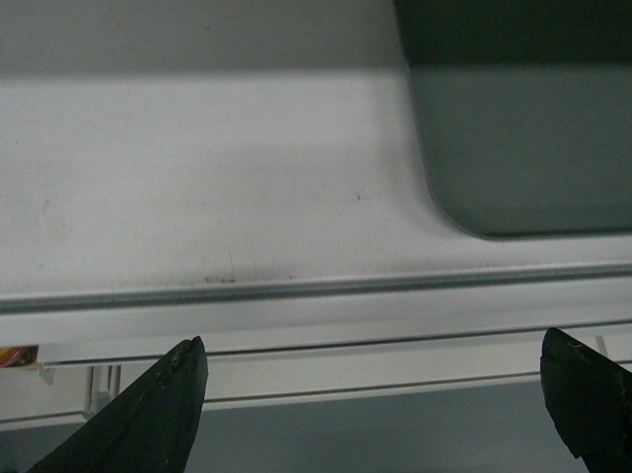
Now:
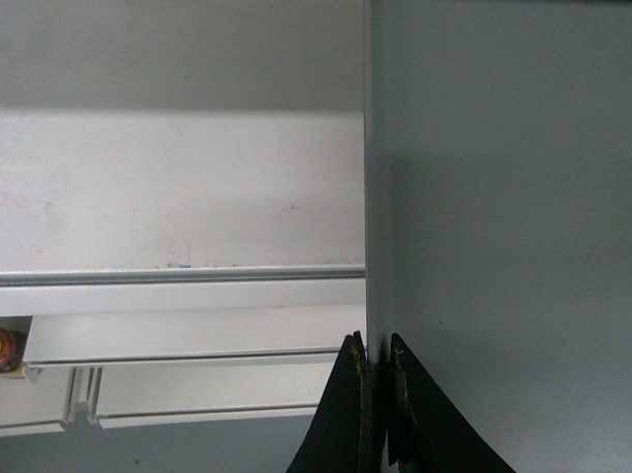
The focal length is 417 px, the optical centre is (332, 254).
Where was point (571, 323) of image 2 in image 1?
out of view
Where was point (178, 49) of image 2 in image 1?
out of view
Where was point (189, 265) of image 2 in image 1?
[232, 279]
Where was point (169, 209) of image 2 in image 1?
[201, 205]
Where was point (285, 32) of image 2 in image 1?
out of view
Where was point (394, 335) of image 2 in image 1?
on the gripper
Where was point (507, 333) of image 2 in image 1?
out of view
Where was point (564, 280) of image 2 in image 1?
out of view
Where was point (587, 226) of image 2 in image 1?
out of view
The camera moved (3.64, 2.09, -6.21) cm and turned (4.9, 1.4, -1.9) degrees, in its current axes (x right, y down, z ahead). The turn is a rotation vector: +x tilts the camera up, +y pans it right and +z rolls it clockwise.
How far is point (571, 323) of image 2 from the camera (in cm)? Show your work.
Match in image 1: out of view, so can't triangulate
Estimated depth ~ 11.4 cm
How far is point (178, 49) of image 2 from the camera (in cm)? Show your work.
Match in image 1: out of view, so can't triangulate
Estimated depth ~ 34.4 cm
